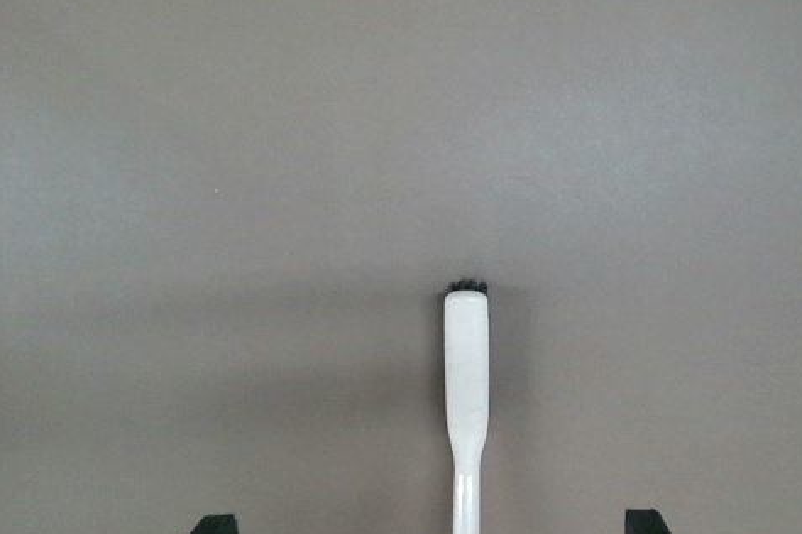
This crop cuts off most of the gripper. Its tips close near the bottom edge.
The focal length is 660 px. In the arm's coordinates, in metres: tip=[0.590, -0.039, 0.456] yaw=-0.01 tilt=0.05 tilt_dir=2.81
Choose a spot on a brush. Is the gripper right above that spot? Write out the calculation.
Brush: at (466, 299)
Going straight down, the gripper lands at: (482, 304)
Offset right in the image ≈ -0.014 m
Offset up in the image ≈ 0.005 m
Image right, in the arm's axes = (cos(yaw), sin(yaw)) = (cos(-0.01), sin(-0.01)) = (1.000, -0.010)
Image up, in the arm's axes = (-sin(yaw), cos(yaw)) = (0.010, 1.000)
Move = offset right × image right + offset up × image up = -0.014 × (1.000, -0.010) + 0.005 × (0.010, 1.000) = (-0.014, 0.005) m
New position = tip + move = (0.590, -0.039) + (-0.014, 0.005) = (0.576, -0.034) m
Distance to move = √((-0.014)² + 0.005²) = 0.015 m
Lined up (within 0.02 m)? 0.015 < 0.02, so yes
